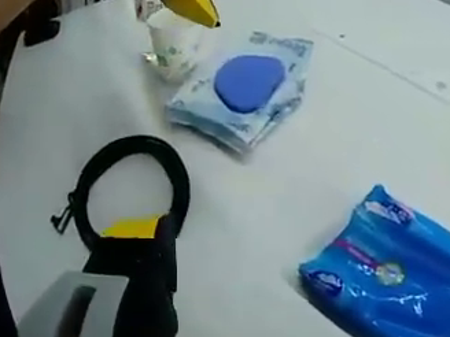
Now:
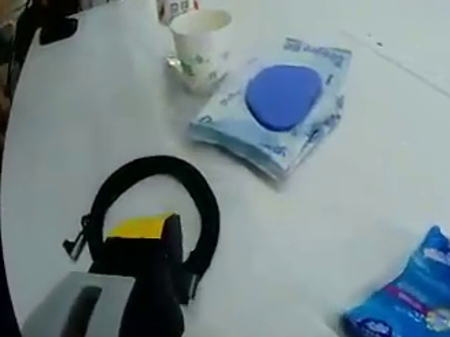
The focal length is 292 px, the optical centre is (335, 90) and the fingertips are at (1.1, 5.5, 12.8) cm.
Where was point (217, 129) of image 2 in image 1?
[188, 111]
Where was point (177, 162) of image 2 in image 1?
[154, 141]
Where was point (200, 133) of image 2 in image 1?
[174, 115]
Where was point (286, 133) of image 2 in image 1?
[250, 114]
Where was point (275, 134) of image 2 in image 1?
[239, 115]
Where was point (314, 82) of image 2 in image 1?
[278, 70]
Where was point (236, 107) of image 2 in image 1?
[206, 93]
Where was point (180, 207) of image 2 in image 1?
[156, 180]
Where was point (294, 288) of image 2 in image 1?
[255, 246]
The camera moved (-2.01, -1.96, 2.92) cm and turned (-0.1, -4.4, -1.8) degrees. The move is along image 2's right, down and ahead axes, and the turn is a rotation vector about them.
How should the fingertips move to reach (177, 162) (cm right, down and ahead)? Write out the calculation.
Same point in image 1: (154, 141)
Lens distortion: too large to triangulate
Depth ≈ 22.1 cm
Right of the camera ≈ -13.7 cm
Down from the camera ≈ 6.3 cm
From the fingertips = (right, down, depth) - fingertips = (-13.7, 6.3, 22.1) - (1.1, 5.5, 12.8) = (-14.8, 0.8, 9.3) cm
Between the fingers? no
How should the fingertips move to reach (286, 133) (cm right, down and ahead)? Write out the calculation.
Same point in image 1: (250, 114)
Lens distortion: small
Corrected for the turn = (250, 114) rotated by (0.1, 4.4, 1.8) degrees = (273, 111)
Disparity in y = 111 - 133 = -22 px
Pixels from centre = 111 - 90 = 21 px
Depth = (focal length * move down - pixels from centre * move ahead) / disparity = (292 * (-1.96) - 21 * 2.92) / (-22) = (-572.32 - 61.32) / (-22) = -633.64 / (-22) = 28.8 cm
Right of the camera = (x - centre x) * depth / focal length = (286 - 335) * 28.8 / 292 = -4.8 cm
Down from the camera = (y - centre y) * depth / focal length = (133 - 90) * 28.8 / 292 = 4.2 cm
From the fingertips = (right, down, depth) - fingertips = (-4.8, 4.2, 28.8) - (1.1, 5.5, 12.8) = (-5.9, -1.3, 16.0) cm
Between the fingers? no
